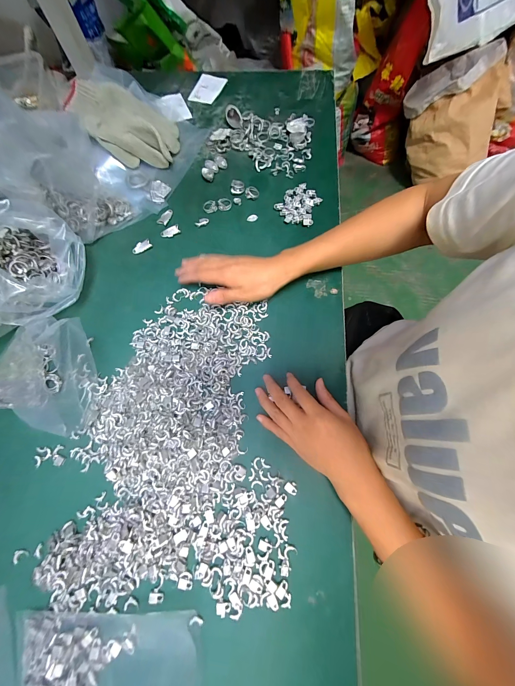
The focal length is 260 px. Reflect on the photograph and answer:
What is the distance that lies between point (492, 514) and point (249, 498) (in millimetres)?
225

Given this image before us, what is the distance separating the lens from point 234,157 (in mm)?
450

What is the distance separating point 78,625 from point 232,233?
1.671 ft

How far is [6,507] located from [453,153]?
1721 millimetres

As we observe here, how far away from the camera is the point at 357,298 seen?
1.18m

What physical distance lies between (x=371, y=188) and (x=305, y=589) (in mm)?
1710

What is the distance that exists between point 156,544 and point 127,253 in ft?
1.29

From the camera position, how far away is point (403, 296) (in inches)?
46.98

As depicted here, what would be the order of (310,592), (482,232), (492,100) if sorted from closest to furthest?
(482,232), (310,592), (492,100)

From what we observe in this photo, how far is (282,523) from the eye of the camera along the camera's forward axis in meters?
0.30

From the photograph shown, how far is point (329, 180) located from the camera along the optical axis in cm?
42.2

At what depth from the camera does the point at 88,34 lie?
1.36 m

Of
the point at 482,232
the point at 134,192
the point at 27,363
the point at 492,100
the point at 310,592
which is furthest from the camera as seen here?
the point at 492,100

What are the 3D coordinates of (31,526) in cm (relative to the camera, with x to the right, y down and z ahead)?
(-26.2, 21.3, 29.8)

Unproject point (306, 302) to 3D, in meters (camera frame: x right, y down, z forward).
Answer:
(0.072, -0.058, 0.372)

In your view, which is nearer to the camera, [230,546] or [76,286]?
[230,546]

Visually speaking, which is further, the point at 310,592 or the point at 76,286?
the point at 76,286

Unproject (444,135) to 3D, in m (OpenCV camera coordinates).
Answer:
(0.773, -0.857, 1.060)

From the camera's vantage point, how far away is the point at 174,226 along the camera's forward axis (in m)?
0.41

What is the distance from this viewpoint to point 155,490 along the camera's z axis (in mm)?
300

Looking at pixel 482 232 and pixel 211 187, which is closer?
pixel 482 232

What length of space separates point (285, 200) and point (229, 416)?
0.34 metres

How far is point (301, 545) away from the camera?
293mm
